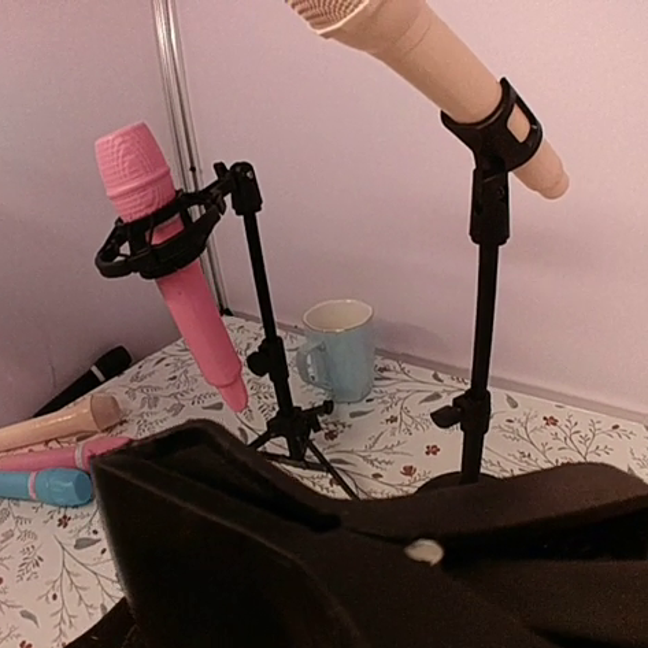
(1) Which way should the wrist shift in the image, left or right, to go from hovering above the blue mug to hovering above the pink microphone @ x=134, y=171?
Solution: Left
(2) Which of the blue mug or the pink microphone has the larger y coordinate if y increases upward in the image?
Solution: The pink microphone
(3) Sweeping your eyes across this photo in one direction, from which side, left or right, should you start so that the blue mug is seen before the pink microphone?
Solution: Right
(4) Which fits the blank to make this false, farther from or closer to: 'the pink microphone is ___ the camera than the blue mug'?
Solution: Farther from
